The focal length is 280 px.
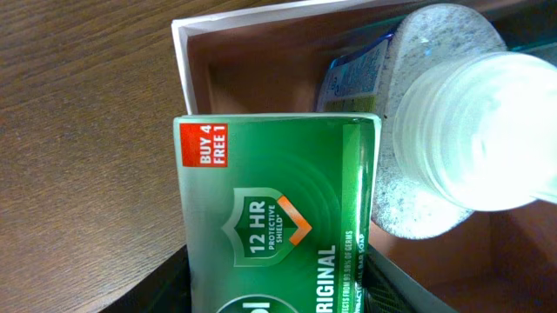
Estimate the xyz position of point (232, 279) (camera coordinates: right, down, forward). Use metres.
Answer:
(-0.012, 0.031, 0.072)

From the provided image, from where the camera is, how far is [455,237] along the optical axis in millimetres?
218

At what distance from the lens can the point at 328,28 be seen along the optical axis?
4.81 inches

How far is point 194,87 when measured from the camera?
0.327 feet

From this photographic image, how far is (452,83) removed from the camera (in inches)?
2.69

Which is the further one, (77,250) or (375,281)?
(77,250)

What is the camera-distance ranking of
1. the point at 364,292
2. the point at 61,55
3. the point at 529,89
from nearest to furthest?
the point at 529,89 → the point at 364,292 → the point at 61,55

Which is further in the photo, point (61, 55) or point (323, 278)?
point (61, 55)

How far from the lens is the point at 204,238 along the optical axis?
0.233 feet

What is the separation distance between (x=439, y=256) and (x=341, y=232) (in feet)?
0.634

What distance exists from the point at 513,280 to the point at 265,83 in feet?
0.752

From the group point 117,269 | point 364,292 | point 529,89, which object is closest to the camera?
point 529,89

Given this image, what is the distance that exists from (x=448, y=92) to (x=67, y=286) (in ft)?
0.833

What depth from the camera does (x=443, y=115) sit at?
0.233ft

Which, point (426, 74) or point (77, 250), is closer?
point (426, 74)

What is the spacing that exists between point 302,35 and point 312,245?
0.330 ft

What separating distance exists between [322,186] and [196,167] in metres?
0.031

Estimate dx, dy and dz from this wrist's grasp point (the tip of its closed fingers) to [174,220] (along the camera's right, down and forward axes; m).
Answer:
(-0.073, 0.010, 0.102)

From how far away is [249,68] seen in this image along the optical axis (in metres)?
0.184

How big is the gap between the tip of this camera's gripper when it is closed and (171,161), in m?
0.124

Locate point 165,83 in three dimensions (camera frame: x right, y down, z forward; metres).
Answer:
(-0.074, -0.048, 0.182)

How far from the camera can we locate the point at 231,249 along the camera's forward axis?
0.234 ft

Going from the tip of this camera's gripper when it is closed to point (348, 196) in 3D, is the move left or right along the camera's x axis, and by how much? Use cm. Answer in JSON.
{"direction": "right", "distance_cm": 1.8}

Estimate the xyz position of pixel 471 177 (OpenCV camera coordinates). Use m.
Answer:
(0.048, 0.005, 0.070)

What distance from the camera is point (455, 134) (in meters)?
0.070

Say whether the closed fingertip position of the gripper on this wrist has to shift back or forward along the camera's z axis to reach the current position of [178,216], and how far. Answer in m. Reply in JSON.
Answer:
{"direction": "forward", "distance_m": 0.101}
